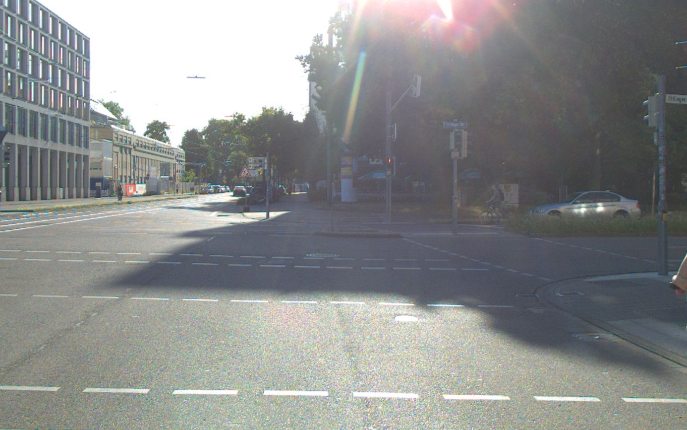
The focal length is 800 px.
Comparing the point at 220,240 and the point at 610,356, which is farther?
the point at 220,240

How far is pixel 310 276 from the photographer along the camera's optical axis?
47.7 feet

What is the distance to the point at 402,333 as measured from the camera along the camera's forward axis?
356 inches

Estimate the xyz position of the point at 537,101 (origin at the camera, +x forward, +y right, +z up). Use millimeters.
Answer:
(42678, 10305, 5744)

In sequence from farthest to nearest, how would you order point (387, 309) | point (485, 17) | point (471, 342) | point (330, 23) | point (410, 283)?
point (330, 23) > point (485, 17) > point (410, 283) > point (387, 309) > point (471, 342)

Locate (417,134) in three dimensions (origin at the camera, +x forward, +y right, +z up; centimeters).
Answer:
(4437, 409, 423)

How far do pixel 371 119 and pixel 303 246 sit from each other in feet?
95.2

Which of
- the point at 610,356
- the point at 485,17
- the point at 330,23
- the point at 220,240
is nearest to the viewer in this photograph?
the point at 610,356

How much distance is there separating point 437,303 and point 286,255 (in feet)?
23.9

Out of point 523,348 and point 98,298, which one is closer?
point 523,348

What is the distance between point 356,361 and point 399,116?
38.1 meters

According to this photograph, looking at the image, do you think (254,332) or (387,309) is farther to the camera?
(387,309)

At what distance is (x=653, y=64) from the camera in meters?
43.2

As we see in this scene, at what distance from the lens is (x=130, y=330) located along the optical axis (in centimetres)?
876

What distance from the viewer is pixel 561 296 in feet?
40.3

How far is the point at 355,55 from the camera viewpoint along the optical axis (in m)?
56.3

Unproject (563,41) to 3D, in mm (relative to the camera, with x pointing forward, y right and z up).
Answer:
(44427, 12227, 9175)

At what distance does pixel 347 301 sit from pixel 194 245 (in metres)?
10.1

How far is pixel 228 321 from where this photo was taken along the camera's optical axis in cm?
955

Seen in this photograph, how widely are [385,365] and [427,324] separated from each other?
7.96 ft

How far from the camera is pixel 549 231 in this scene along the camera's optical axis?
24.6 metres

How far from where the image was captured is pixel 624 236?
2418 centimetres

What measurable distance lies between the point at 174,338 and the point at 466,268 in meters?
8.99
